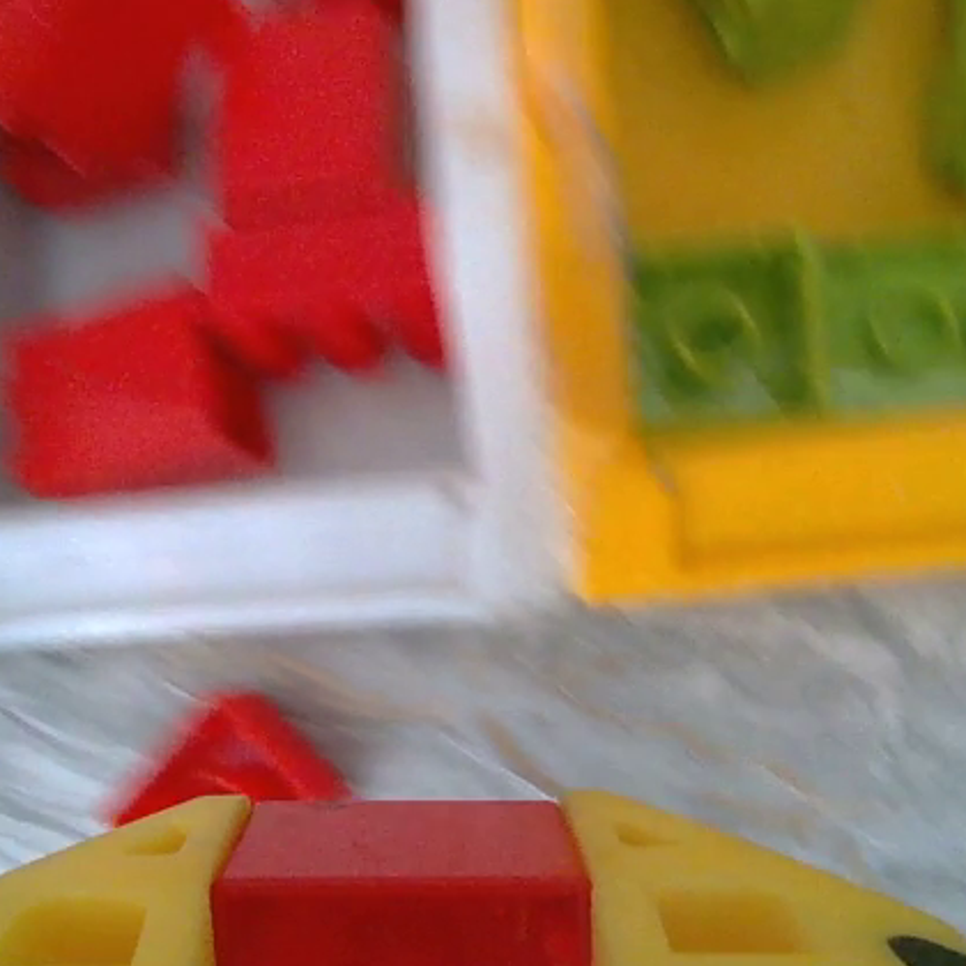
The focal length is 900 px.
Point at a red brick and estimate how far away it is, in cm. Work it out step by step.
Position in the image: (401, 941)
Opposite edges: (215, 926), (589, 926)
Size in pixels = 589 - 215 = 374 px
Actual size ≈ 2.7 cm
Distance = focal length * actual size / size in pixels = 900 * 2.7 / 374 = 6.5 cm
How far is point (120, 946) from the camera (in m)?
0.072
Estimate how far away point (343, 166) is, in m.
0.158
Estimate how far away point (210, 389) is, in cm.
15.9
